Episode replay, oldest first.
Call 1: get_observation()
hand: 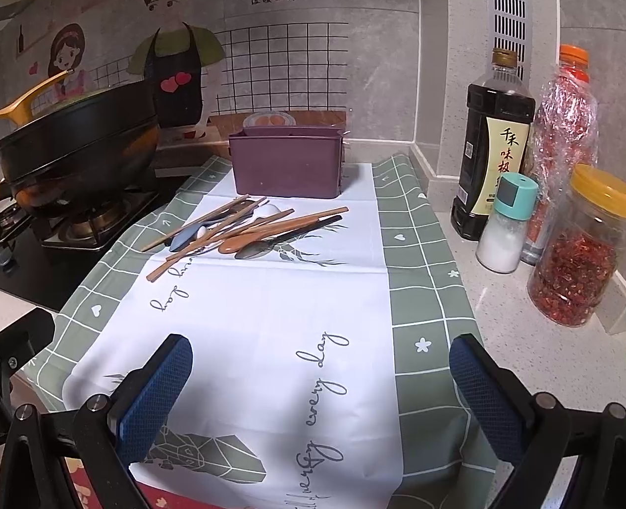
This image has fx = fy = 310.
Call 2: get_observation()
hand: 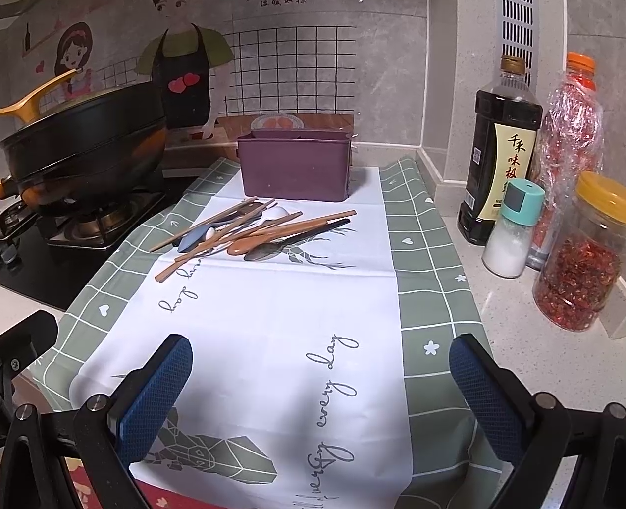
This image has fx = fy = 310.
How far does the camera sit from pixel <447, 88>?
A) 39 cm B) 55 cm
A) 39 cm
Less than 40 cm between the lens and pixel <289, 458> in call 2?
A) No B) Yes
B) Yes
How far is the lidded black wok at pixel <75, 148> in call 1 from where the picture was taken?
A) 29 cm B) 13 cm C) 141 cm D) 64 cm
A) 29 cm
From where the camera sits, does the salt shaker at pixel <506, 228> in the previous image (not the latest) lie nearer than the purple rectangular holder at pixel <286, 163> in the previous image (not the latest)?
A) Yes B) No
A) Yes
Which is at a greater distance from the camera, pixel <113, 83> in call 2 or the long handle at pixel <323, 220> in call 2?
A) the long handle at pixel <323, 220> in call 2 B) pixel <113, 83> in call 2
B) pixel <113, 83> in call 2
